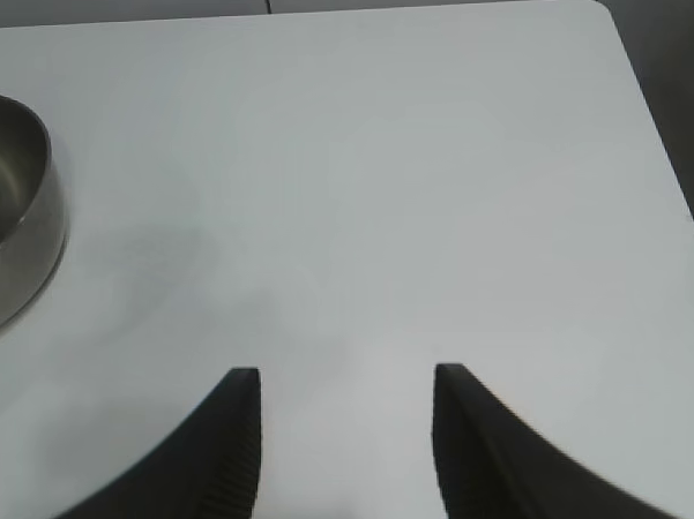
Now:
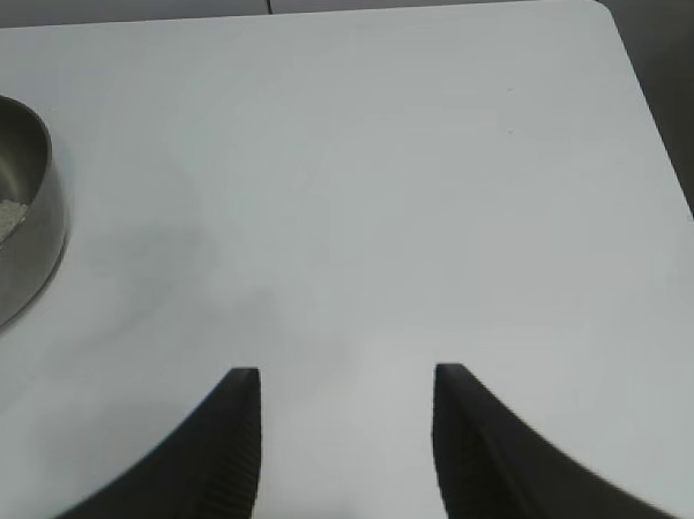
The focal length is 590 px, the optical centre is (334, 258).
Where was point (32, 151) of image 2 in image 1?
[32, 151]
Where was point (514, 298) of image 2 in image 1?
[514, 297]
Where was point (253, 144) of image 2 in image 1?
[253, 144]
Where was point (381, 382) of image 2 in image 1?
[381, 382]
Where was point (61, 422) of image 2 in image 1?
[61, 423]
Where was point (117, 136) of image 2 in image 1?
[116, 137]
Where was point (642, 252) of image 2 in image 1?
[642, 251]
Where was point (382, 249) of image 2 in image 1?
[382, 249]
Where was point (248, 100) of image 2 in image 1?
[248, 101]
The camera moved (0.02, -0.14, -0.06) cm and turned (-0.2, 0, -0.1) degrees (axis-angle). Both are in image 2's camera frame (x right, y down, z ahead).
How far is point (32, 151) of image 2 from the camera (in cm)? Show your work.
Match in image 1: (32, 151)
Lens distortion: small
Without the rotation = (32, 151) rotated by (0.2, 0, 0.1) degrees = (32, 148)
Shift in y = 148 − 151 = -3 px, too small to triangulate
Estimated depth ≈ 39.9 cm
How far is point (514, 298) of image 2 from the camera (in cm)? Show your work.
Match in image 1: (514, 297)
Lens distortion: small
Without the rotation = (514, 297) rotated by (0.2, 0, 0.1) degrees = (514, 295)
Shift in y = 295 − 298 = -3 px, too small to triangulate
Estimated depth ≈ 35.3 cm
